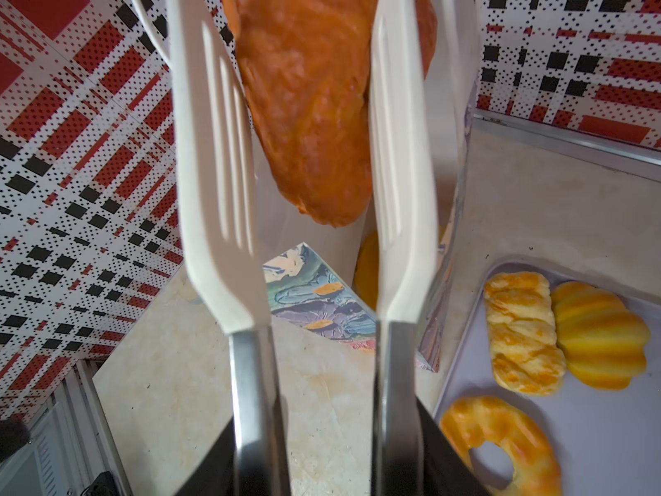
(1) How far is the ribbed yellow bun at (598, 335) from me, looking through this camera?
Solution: 0.249 meters
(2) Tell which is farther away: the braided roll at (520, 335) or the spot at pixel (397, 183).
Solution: the braided roll at (520, 335)
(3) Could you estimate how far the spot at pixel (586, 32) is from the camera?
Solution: 0.305 meters
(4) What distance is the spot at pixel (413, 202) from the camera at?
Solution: 0.064 meters
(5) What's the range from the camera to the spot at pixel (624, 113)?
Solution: 0.347 meters
